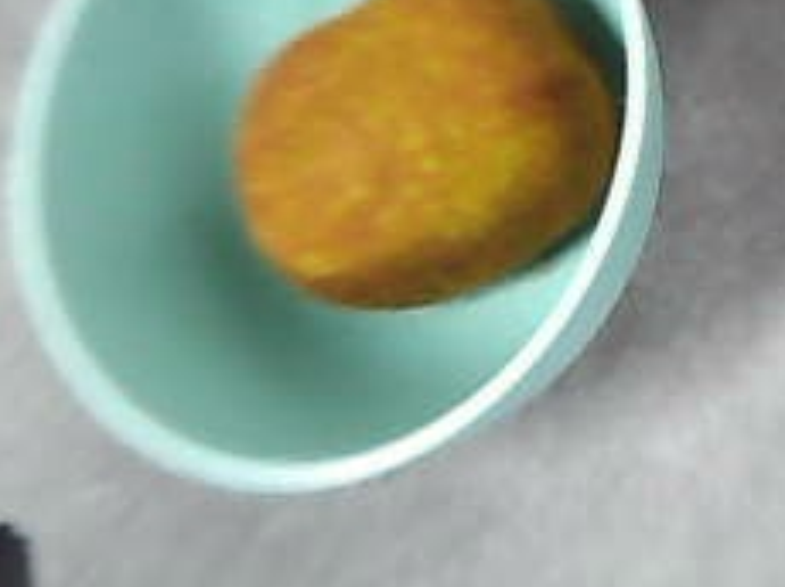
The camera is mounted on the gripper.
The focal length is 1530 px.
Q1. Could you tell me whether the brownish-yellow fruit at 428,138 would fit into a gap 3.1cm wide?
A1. No.

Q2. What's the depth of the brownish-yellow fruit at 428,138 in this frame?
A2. 26.1cm.

